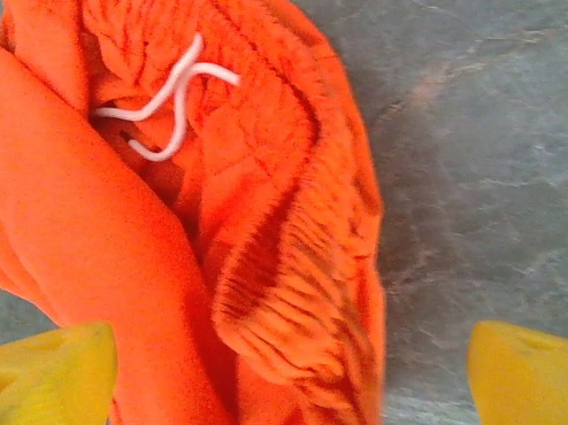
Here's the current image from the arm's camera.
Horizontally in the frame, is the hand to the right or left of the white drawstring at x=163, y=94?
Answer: right
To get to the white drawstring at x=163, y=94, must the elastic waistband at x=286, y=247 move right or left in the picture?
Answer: left
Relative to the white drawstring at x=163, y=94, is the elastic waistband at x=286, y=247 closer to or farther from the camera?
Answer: closer
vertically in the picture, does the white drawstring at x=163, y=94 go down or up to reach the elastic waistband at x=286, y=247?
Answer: down
